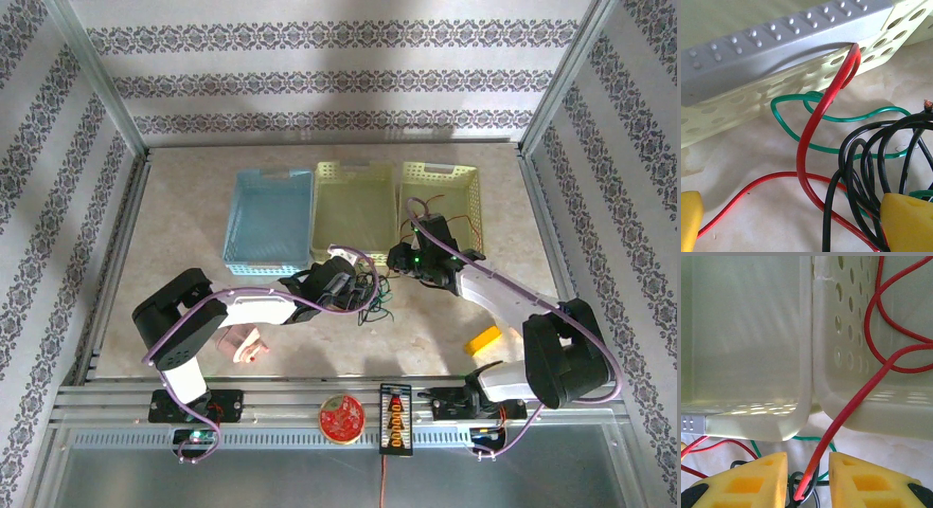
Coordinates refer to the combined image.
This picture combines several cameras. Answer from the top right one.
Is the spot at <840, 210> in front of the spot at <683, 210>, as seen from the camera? Nope
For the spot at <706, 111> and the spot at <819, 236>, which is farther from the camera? The spot at <819, 236>
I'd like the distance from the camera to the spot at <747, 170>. Approximately 12.9 cm
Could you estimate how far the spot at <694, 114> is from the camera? Approximately 9.4 cm
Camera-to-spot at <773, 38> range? Approximately 6.3 cm
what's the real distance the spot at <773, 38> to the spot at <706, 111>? Approximately 5.5 cm
